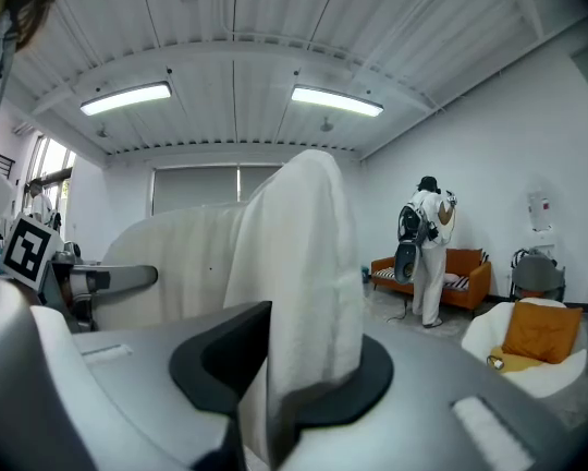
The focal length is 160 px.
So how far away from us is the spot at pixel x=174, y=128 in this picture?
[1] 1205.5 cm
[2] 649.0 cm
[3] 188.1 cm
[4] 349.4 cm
[3]
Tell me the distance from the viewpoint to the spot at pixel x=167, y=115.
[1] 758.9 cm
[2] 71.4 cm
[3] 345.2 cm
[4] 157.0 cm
[4]
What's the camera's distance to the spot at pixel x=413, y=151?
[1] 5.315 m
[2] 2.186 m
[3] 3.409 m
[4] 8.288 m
[2]
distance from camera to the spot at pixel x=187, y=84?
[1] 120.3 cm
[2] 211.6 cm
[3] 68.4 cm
[1]
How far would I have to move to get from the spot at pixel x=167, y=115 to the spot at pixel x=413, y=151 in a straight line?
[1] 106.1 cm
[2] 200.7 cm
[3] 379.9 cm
[3]
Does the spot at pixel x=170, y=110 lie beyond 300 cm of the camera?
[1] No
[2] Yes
[1]
